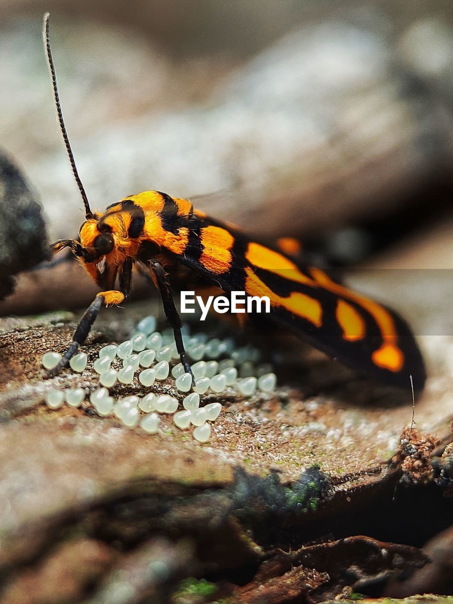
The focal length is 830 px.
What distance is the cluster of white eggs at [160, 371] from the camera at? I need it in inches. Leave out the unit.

1.3

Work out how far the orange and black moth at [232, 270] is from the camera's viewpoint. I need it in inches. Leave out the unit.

1.4

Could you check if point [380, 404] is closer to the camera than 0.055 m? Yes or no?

Yes

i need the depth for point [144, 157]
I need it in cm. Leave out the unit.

5.0

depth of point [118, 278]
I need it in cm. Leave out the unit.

3.6

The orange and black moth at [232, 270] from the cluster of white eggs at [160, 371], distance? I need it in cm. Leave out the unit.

0.5

